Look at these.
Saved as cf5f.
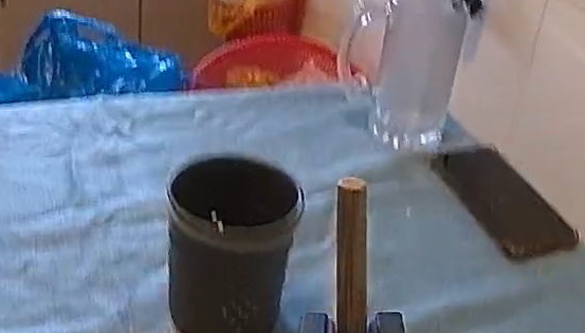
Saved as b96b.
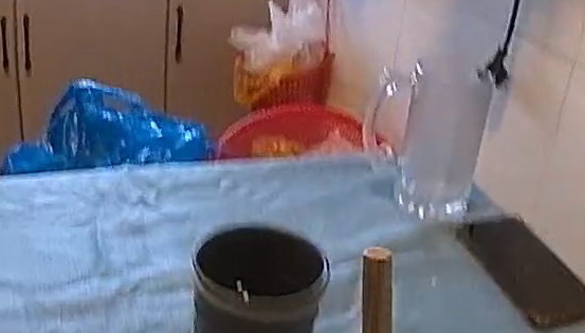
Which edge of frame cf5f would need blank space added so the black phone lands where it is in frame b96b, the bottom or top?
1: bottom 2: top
2
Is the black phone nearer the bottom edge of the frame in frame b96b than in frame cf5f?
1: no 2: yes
2
